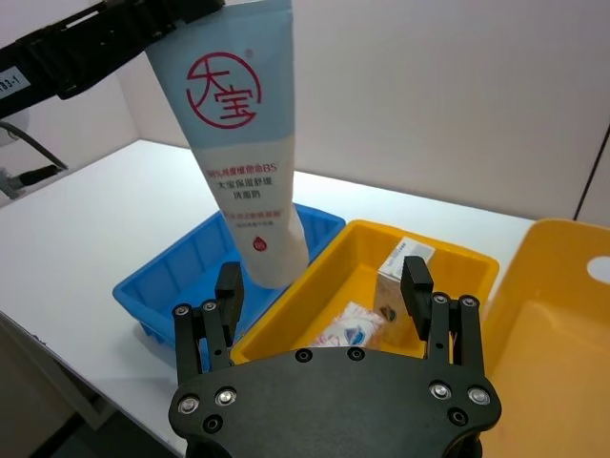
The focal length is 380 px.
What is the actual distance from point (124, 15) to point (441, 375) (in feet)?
0.59

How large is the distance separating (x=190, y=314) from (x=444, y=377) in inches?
3.84

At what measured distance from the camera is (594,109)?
43.7 centimetres

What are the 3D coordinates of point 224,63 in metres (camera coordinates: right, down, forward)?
(-0.038, -0.075, 0.171)

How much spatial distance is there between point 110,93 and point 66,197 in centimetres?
27.6

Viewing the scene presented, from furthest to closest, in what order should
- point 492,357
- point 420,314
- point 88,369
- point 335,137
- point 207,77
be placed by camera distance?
point 335,137 > point 88,369 > point 492,357 > point 207,77 > point 420,314

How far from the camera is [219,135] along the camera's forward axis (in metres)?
0.19

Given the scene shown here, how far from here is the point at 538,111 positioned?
46.9 cm

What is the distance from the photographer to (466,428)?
9.4cm

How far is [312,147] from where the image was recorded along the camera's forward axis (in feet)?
2.28

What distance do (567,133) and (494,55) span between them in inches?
5.29

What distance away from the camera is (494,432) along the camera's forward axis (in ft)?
1.08

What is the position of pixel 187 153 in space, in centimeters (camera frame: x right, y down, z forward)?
(-27.9, -17.4, 87.3)

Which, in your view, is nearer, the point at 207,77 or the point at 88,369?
the point at 207,77

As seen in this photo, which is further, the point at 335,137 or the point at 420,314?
the point at 335,137

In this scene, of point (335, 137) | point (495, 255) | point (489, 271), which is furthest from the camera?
point (335, 137)

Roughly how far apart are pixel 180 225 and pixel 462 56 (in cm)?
50.2

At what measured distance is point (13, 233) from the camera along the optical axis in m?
0.67

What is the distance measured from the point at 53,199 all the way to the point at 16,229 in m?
0.10

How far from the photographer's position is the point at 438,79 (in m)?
0.51

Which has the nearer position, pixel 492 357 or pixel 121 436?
pixel 492 357

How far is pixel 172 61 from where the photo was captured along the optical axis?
0.17m

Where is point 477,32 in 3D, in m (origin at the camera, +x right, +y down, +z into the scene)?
(0.209, -0.238, 0.453)
